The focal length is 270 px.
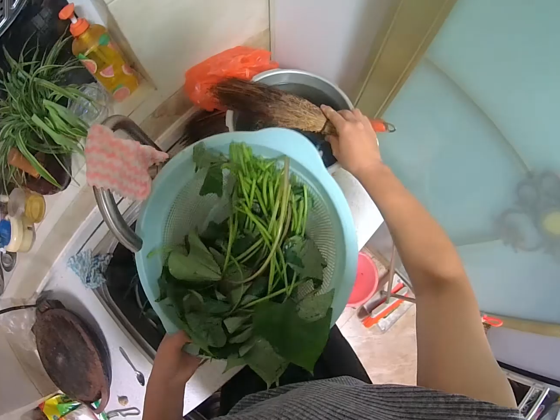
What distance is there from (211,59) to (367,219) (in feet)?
1.75

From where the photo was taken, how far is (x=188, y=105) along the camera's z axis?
2.037 feet

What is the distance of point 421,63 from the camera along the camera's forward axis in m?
0.34

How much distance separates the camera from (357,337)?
123.5 centimetres

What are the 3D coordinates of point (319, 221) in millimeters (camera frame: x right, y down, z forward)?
(58, 16, 381)

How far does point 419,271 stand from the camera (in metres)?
0.30

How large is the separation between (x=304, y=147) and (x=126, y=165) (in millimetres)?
224

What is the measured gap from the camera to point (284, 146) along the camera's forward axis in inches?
12.34

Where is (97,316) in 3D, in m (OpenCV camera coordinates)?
(-0.508, 0.300, 0.572)

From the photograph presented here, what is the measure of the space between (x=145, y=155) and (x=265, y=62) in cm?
39.6

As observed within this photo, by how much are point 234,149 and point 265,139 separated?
48 millimetres

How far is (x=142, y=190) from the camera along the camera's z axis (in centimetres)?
34.1

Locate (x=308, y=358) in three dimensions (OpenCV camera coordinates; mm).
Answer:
(36, 188, 299)

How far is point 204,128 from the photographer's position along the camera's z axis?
2.030 feet

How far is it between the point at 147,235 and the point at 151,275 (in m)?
0.06

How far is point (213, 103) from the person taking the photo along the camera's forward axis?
53.8cm

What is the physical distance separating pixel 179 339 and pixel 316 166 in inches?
11.53

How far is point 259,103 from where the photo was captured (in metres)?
0.46
